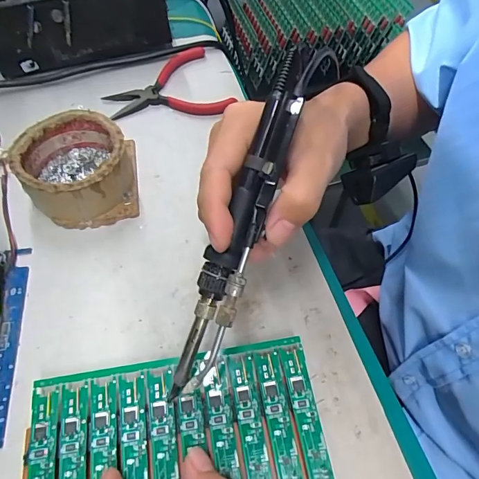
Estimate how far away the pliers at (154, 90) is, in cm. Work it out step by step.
Edge pixels: (109, 101), (202, 47)
True span across the view: about 10.9 cm
Apparent span = sqrt((202 - 109)^2 + (101 - 47)^2) = 108 px
Focal length: about 390 px
Depth = focal length * true span / apparent span = 390 * 10.9 / 108 = 39.4 cm
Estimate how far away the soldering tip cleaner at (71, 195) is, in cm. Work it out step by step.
Edge pixels: (4, 160), (136, 160)
True span across the view: about 10.7 cm
Apparent span = 136 - 4 = 132 px
Depth = focal length * true span / apparent span = 390 * 10.7 / 132 = 31.6 cm
